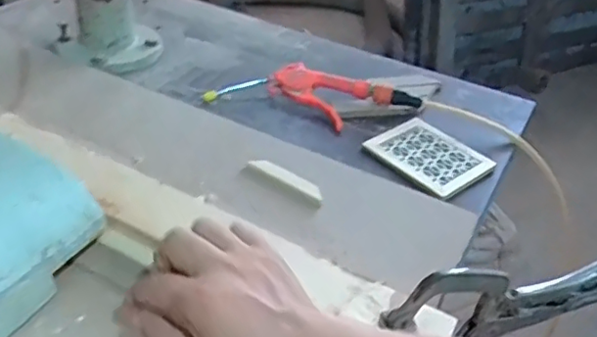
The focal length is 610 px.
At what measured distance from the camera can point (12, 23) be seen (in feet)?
2.889

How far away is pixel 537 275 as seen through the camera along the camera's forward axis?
1.618m

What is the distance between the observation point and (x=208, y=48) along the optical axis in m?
0.894

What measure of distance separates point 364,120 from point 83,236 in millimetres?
399

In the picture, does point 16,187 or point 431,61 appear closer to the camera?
point 16,187

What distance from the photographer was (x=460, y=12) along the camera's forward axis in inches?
79.37

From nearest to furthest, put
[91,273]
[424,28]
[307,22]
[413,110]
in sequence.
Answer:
[91,273] → [413,110] → [424,28] → [307,22]

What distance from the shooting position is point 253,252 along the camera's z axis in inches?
16.61

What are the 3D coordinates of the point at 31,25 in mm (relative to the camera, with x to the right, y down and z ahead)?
(-380, -203, 872)

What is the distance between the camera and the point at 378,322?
467 mm

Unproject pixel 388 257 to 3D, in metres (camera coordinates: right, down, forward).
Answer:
(0.085, 0.084, 0.581)

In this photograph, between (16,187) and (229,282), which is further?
(16,187)

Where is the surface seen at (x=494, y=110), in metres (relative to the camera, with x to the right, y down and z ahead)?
(0.267, -0.079, 0.833)

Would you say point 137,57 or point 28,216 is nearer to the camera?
point 28,216

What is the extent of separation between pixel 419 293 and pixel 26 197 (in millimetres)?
309

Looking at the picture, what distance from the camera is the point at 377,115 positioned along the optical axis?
0.784m

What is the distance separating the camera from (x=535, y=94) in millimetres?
2245

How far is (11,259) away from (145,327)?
118 millimetres

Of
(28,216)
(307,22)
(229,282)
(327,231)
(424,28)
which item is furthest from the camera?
(307,22)

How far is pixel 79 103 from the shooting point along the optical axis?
27.34 inches

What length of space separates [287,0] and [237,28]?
1805 mm

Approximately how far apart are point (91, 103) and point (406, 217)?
37.4cm

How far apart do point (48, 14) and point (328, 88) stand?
0.450 m
